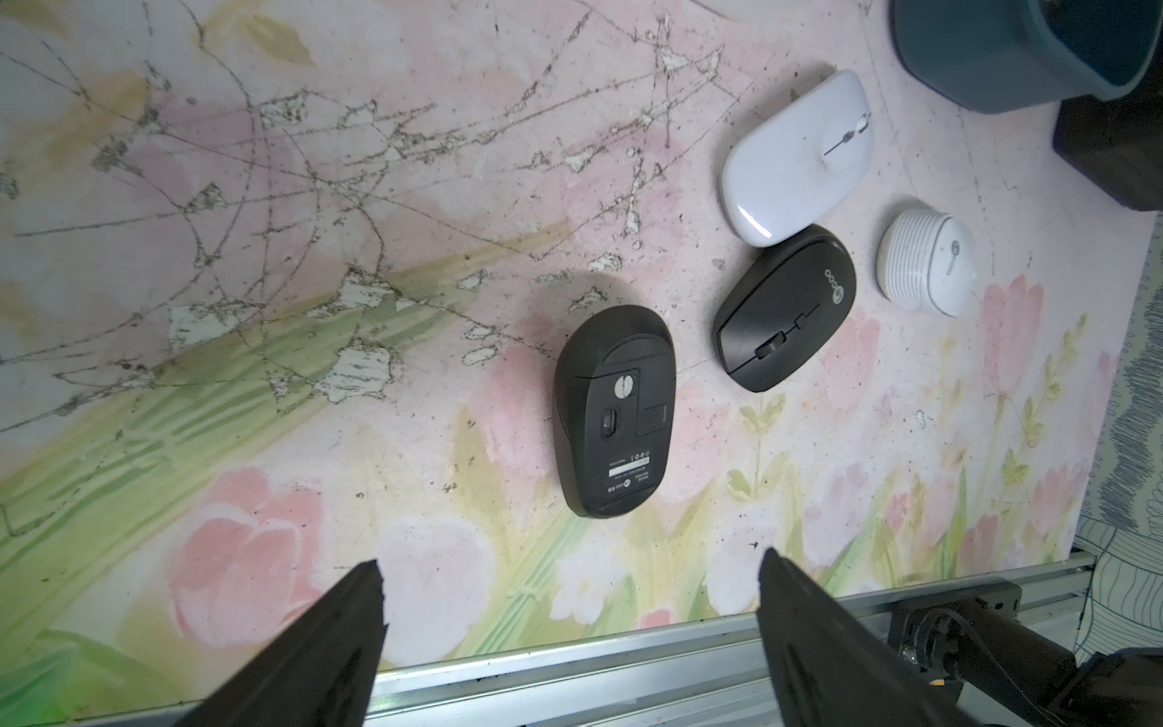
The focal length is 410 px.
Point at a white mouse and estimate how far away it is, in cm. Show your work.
Position in the image: (793, 168)
Opposite edges: (771, 117), (832, 206)
Apparent size = √((832 - 771)² + (206 - 117)²) = 108 px
Physical size ≈ 5.6 cm
Distance = focal length × physical size / apparent size = 410 × 5.6 / 108 = 21.3 cm
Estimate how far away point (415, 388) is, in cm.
17.3
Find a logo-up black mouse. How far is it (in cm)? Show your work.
Position in the image: (615, 365)
Opposite edges: (615, 306), (615, 515)
Apparent size = 515 - 306 = 209 px
Physical size ≈ 9.1 cm
Distance = focal length × physical size / apparent size = 410 × 9.1 / 209 = 17.9 cm
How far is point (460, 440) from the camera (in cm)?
18.3
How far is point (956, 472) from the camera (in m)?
0.35
